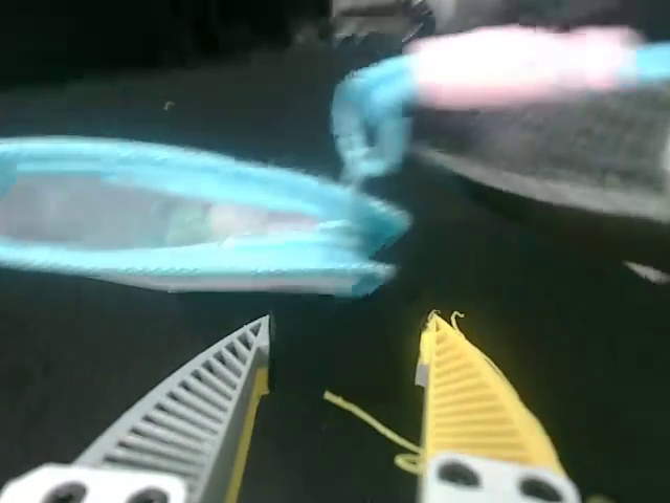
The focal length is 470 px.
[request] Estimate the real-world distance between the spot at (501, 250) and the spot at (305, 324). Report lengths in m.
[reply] 0.156
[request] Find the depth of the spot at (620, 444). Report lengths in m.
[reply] 0.271
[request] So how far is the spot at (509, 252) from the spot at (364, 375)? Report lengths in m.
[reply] 0.147
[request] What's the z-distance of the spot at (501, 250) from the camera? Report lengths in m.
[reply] 0.354
